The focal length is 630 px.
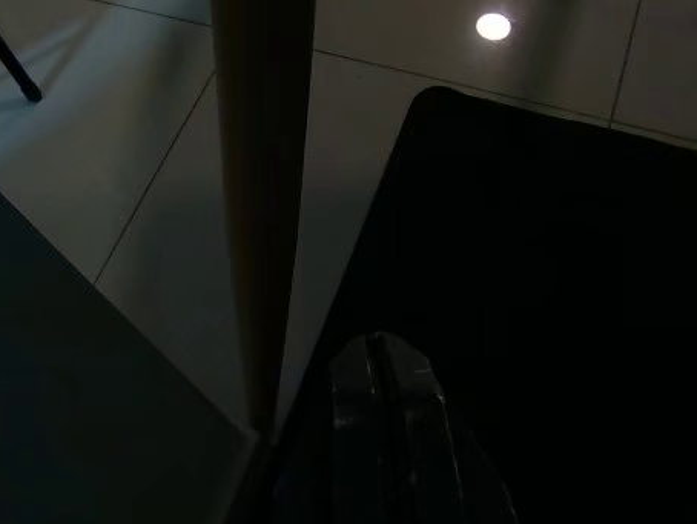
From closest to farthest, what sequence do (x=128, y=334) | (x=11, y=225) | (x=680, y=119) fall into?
(x=11, y=225) → (x=128, y=334) → (x=680, y=119)

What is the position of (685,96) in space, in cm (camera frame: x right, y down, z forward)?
(47.9, -23.6, 91.3)

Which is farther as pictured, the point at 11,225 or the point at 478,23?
the point at 478,23

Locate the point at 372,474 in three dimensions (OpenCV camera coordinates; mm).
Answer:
(3, 25, 73)

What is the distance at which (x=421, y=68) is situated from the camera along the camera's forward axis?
964mm

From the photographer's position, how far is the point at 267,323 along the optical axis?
19.86 inches

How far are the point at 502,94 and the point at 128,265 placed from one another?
59.0 centimetres

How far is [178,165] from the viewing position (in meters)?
0.925

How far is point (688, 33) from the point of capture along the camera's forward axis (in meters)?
0.960

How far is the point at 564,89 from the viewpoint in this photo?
93.1 cm

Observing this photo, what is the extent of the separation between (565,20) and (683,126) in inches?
9.70

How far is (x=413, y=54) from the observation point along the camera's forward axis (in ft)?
3.205

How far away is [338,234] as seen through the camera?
0.852 meters

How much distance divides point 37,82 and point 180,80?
246 millimetres

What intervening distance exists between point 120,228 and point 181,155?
0.141 m

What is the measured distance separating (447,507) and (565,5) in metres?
1.075

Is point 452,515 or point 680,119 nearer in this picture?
point 452,515

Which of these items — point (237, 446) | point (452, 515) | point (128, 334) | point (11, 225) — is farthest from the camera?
point (237, 446)

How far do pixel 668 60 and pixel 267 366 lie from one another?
765 millimetres

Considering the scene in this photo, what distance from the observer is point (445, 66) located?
0.962m

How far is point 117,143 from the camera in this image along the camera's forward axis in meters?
0.948

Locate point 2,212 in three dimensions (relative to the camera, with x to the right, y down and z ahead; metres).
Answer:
(-0.130, -0.018, 0.231)
